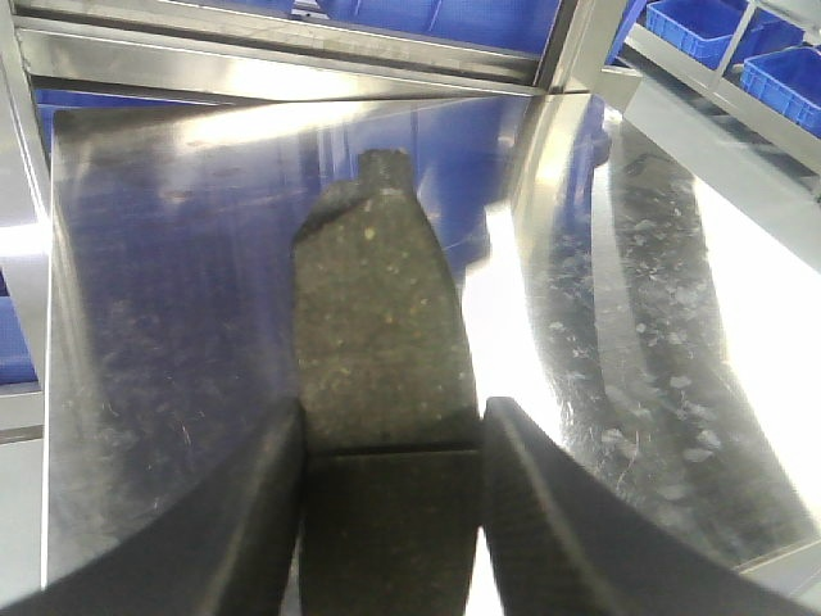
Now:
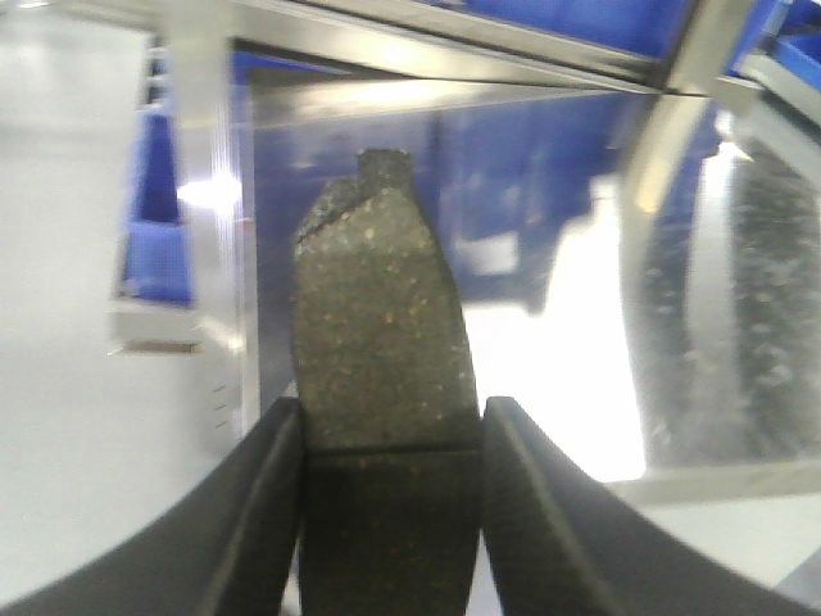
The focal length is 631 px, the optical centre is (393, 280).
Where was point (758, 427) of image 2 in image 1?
[700, 521]
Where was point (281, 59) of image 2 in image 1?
[101, 96]
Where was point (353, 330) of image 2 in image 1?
moved
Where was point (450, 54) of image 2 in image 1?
[310, 72]
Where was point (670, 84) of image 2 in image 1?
[552, 82]
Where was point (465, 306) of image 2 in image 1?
hidden
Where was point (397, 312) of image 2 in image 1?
moved
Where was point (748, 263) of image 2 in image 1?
[659, 296]
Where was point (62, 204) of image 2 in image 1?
out of view
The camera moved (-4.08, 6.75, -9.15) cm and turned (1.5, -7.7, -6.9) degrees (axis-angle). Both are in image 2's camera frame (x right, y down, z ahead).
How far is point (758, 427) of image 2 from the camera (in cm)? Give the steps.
In image 1: (700, 521)
Lens distortion: small
With the camera's turn undone = (700, 521) rotated by (-1.5, 7.7, 6.9) degrees = (781, 603)
Shift in y = 603 - 427 = 176 px
Pixels from centre = 603 - 280 = 323 px
Depth = (focal length * move down - pixels from centre * move ahead) / shift = (631 * 6.75 - 323 * (-9.15)) / 176 = (4259.25 - (-2955.45)) / 176 = 7214.7 / 176 = 41.0 cm
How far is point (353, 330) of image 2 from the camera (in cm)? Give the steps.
In image 1: it moved, so can't triangulate
Depth by eye ~ 11.8 cm
